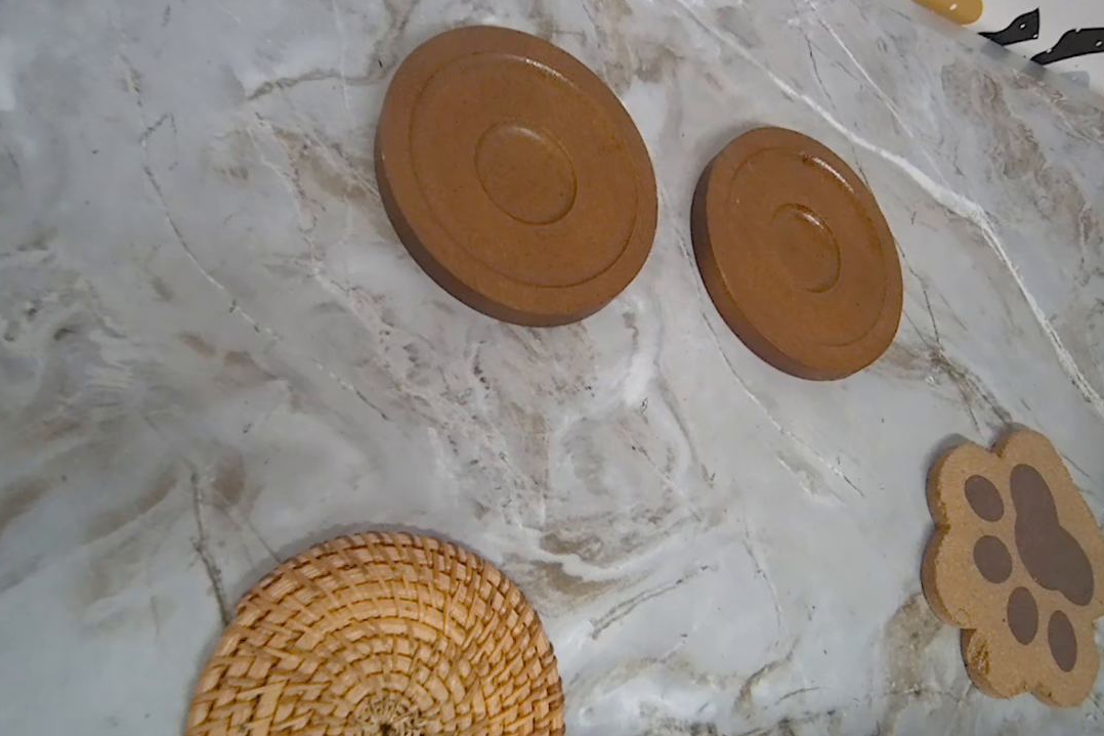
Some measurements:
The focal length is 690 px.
If the wooden disc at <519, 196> were slid to the rattan coaster at <376, 707>, which way would it move in the image, down or up?
down

Quick check: is the wooden disc more than 4.9 cm wide? Return a boolean.
true

